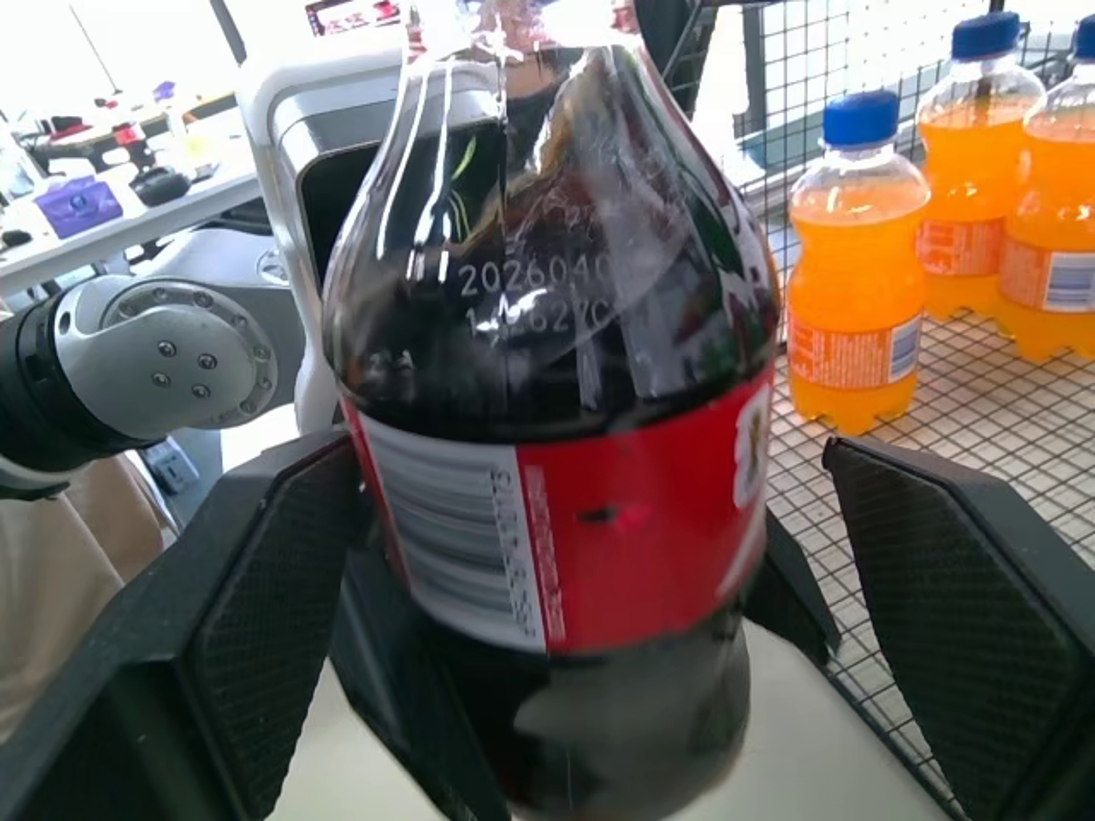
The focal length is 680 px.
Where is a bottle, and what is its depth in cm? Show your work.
Position in the image: (861, 197)
Endpoints: (801, 258), (917, 265)
Span in the image = sqrt((917 - 801)^2 + (265 - 258)^2) = 116 px
Actual span: about 4.9 cm
Distance = focal length * actual span / span in the image = 680 * 4.9 / 116 = 28.7 cm
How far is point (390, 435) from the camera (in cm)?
7.6
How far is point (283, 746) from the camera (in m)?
0.068
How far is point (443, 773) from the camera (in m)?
0.089
